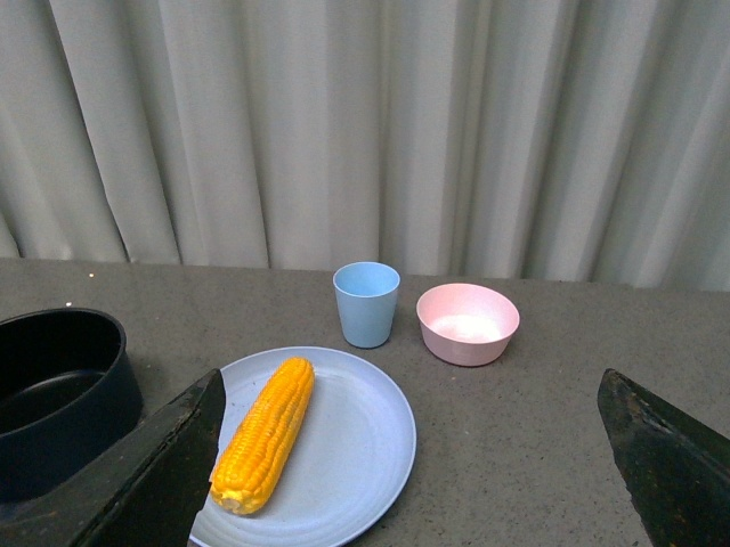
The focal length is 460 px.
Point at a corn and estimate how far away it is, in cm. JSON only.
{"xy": [246, 473], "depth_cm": 34.3}
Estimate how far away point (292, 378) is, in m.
0.44
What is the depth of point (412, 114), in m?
0.60
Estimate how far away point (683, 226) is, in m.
0.62
